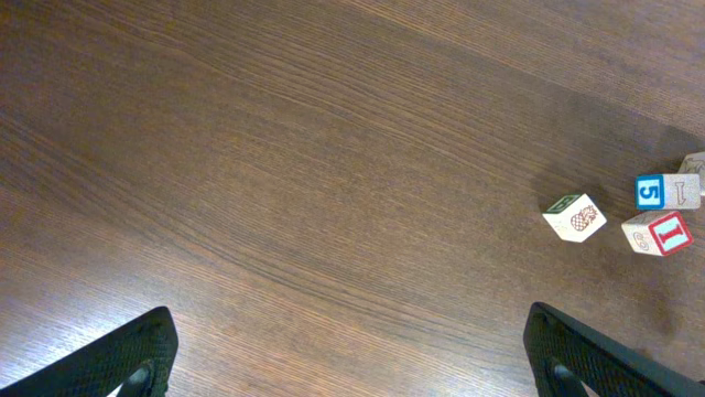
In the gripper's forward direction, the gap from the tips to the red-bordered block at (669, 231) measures 0.188 meters.
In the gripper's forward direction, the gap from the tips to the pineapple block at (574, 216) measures 0.194 meters.
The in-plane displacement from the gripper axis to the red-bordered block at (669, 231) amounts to 0.268 meters to the right and 0.084 meters down.
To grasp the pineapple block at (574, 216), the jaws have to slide right.
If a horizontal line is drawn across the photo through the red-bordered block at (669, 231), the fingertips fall below it.
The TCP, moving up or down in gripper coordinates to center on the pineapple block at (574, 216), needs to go 0.074 meters down.
